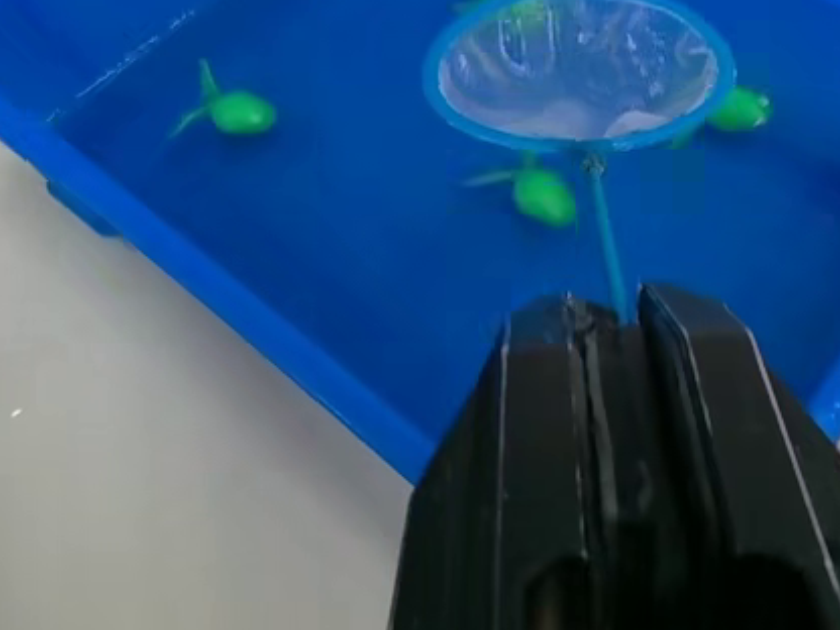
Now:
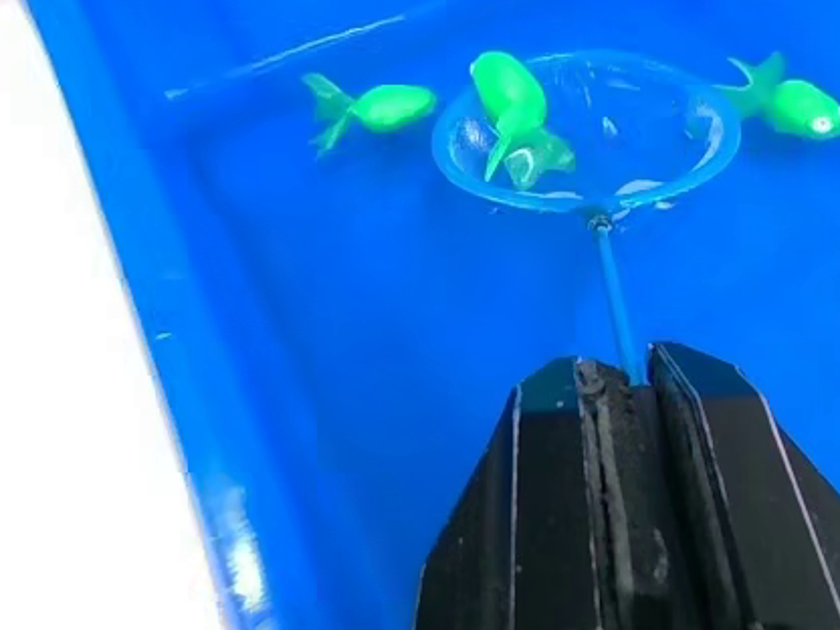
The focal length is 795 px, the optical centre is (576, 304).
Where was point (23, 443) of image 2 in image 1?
[114, 494]
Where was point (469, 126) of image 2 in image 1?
moved
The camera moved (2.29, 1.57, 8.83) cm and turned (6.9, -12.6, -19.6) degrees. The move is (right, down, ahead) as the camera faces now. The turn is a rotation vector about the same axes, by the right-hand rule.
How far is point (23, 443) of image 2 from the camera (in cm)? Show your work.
Match in image 1: (114, 494)
Lens distortion: too large to triangulate
Estimated depth ≈ 18.8 cm
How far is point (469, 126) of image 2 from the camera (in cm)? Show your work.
Match in image 1: it moved, so can't triangulate
Estimated depth ≈ 19.3 cm
